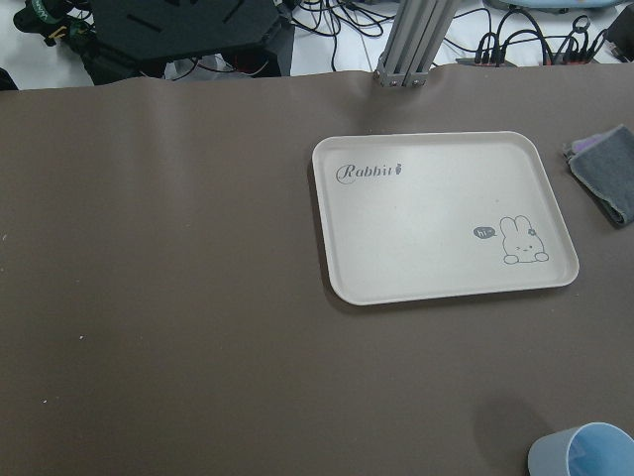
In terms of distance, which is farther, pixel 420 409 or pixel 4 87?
pixel 4 87

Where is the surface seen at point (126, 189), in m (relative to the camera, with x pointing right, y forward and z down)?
(-0.220, 0.530, -0.058)

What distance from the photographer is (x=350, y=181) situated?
572 millimetres

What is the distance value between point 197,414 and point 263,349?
0.285 feet

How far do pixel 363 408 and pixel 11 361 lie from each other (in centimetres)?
34.6

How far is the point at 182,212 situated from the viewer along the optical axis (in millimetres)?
528

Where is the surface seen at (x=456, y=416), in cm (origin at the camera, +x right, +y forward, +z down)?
(14.3, 47.4, 18.1)

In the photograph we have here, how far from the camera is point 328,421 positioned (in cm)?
45.6

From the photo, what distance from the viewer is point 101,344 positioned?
1.504 feet

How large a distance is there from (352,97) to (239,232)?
0.825ft

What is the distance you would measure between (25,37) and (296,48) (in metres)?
0.436

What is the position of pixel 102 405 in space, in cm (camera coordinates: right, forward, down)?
(-20.4, 43.7, 15.6)

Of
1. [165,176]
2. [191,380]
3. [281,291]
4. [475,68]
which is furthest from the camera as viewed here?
[475,68]

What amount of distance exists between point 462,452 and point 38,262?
1.569 feet

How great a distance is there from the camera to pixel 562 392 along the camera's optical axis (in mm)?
499

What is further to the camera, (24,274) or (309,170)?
(309,170)

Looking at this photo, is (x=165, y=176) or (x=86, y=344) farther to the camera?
(x=165, y=176)

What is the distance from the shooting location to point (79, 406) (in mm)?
434

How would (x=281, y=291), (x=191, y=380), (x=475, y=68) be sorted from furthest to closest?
(x=475, y=68)
(x=281, y=291)
(x=191, y=380)

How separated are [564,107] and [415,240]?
13.18 inches

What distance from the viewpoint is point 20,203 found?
0.508 m

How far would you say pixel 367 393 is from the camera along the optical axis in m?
0.472

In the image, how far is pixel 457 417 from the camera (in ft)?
1.556
